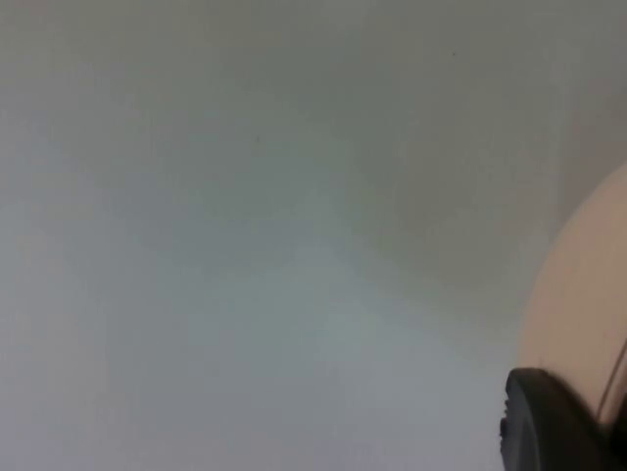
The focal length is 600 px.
[INFO] depth to the point at (581,106) (centimeters): 20.9
[INFO] the point at (120,265) distance from the point at (581,106) (centimeters): 16.9
[INFO] the point at (81,287) camera depth (centimeters): 21.1
[INFO] sensor-to-point at (270,130) distance (centimeters): 20.2
